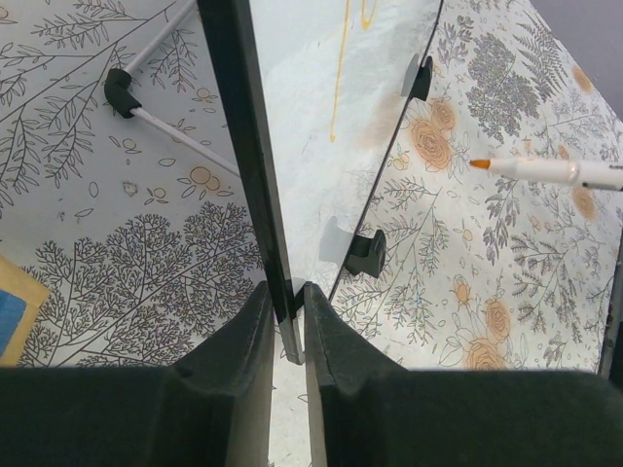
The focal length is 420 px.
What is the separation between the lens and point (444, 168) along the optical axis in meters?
0.332

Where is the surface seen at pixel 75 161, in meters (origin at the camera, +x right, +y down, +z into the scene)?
(-0.107, -0.032, 0.185)

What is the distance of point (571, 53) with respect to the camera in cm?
58.9

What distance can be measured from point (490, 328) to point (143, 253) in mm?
238

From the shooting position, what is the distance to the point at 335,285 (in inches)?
8.89

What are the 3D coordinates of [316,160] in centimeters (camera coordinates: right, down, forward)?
(0.1, -2.0, 11.3)

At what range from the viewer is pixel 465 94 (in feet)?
1.273

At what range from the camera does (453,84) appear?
0.383 metres

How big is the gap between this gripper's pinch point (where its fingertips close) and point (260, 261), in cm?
7.4

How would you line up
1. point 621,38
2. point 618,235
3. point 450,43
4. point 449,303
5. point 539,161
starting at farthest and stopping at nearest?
point 621,38 > point 618,235 > point 450,43 > point 449,303 > point 539,161

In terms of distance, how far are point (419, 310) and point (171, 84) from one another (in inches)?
7.84

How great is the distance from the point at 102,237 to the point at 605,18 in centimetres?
68.6

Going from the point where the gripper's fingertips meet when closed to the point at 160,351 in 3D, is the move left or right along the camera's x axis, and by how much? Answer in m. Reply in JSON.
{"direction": "left", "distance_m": 0.058}

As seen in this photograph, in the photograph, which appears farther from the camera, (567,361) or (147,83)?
(567,361)

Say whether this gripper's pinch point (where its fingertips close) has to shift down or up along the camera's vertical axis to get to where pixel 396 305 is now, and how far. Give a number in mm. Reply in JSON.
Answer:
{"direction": "down", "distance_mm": 24}

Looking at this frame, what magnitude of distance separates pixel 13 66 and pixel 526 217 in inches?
14.95

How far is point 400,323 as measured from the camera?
256 millimetres

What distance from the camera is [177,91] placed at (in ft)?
0.742

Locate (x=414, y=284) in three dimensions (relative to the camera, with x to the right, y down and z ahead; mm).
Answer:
(66, 33, 273)

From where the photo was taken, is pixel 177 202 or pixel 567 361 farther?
pixel 567 361

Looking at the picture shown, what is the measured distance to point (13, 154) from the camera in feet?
0.566

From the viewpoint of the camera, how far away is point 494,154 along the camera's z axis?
0.381m

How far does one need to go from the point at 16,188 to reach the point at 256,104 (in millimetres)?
153

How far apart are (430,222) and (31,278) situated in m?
0.243

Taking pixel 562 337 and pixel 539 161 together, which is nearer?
pixel 539 161

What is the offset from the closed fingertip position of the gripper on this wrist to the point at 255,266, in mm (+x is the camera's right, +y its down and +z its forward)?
(-22, -3, 68)

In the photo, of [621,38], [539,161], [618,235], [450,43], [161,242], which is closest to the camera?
[539,161]
